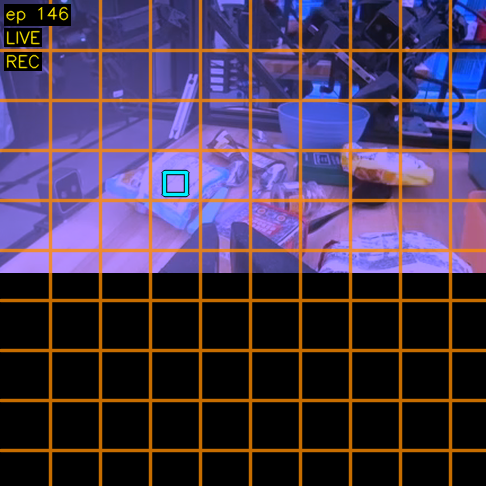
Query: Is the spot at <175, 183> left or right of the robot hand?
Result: Left
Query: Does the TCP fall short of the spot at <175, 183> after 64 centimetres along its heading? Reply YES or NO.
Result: NO
